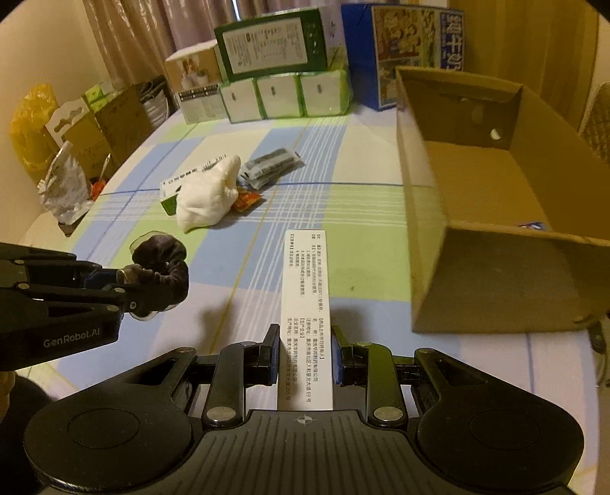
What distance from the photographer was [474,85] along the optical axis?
0.303 m

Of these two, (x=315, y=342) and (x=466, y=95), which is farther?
(x=466, y=95)

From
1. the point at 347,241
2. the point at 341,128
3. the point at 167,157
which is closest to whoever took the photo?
the point at 347,241

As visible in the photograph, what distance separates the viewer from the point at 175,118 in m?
0.656

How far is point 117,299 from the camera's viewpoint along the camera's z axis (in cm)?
13.4

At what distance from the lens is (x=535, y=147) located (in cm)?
28.5

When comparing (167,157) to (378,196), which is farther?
(167,157)

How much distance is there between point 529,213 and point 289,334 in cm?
36.1

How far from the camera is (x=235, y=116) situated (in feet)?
1.756

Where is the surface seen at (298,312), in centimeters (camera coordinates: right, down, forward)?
(-0.3, 2.3, 13.4)

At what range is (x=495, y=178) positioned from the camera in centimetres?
33.6

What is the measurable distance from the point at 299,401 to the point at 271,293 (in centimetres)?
17.5

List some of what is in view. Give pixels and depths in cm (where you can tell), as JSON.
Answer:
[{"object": "open cardboard box", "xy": [431, 213]}, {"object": "long white medicine box", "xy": [305, 316], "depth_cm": 13.3}]

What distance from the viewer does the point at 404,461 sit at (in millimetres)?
43

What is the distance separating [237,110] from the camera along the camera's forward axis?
522 mm

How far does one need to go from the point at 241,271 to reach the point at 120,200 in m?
0.344

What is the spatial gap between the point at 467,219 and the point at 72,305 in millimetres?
369

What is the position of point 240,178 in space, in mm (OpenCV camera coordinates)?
(-94, -126, 403)
